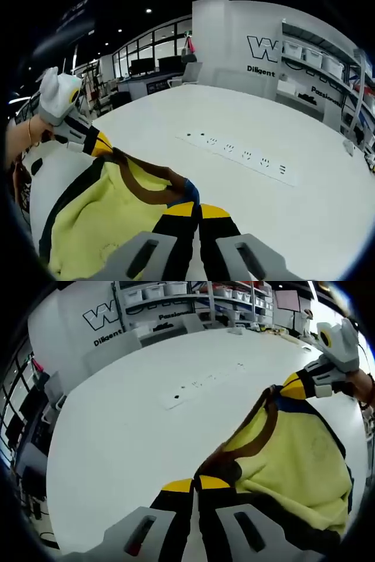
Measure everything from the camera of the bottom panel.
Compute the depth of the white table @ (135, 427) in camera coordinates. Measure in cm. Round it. 22 centimetres
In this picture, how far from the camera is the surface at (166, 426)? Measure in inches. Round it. 8 inches
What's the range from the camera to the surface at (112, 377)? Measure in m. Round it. 0.40 metres
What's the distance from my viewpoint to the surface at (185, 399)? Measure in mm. 249 millimetres
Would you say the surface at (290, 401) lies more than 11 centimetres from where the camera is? yes
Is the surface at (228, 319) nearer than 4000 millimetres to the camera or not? yes
